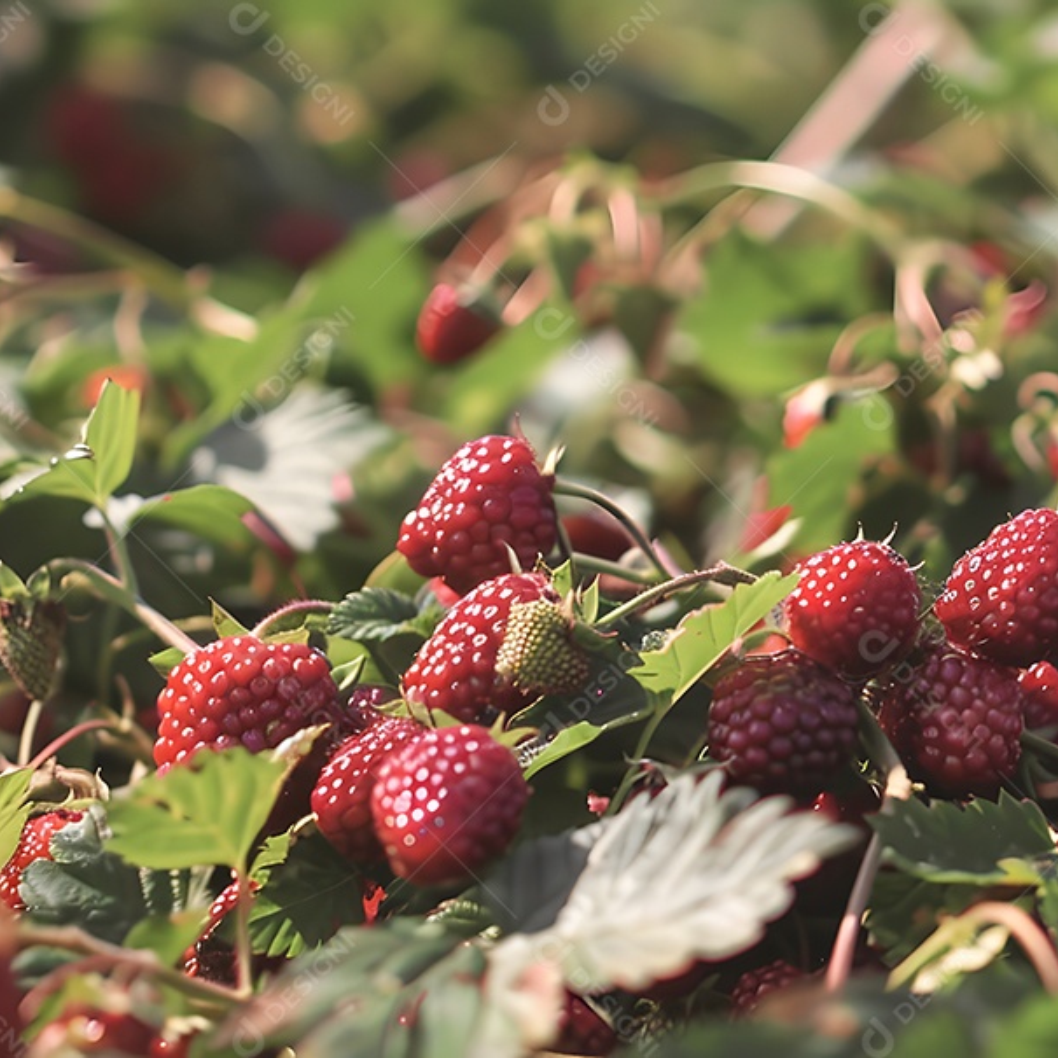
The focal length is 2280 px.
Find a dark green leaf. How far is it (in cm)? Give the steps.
Position in the image: (966, 840)
Endpoints: (871, 828), (1051, 845)
Size in the image = sqrt((1051 - 871)^2 + (845 - 828)^2) = 181 px
Physical size ≈ 2.0 cm
Distance from the camera = focal length * physical size / size in the image = 2280 * 2.0 / 181 = 25.2 cm
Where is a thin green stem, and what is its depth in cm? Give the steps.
Position in the image: (672, 588)
Endpoints: (595, 621), (742, 569)
Size in the image = sqrt((742 - 595)^2 + (621 - 569)^2) = 156 px
Physical size ≈ 1.8 cm
Distance from the camera = focal length * physical size / size in the image = 2280 * 1.8 / 156 = 26.3 cm
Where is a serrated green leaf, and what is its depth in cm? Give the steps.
Position in the image: (691, 880)
Endpoints: (509, 967), (854, 828)
Size in the image = sqrt((854 - 509)^2 + (967 - 828)^2) = 372 px
Physical size ≈ 3.8 cm
Distance from the camera = focal length * physical size / size in the image = 2280 * 3.8 / 372 = 23.3 cm
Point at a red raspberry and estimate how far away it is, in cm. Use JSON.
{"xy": [1032, 590], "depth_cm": 26.4}
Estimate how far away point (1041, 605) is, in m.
0.264
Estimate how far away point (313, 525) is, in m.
0.325
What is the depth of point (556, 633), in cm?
25.3
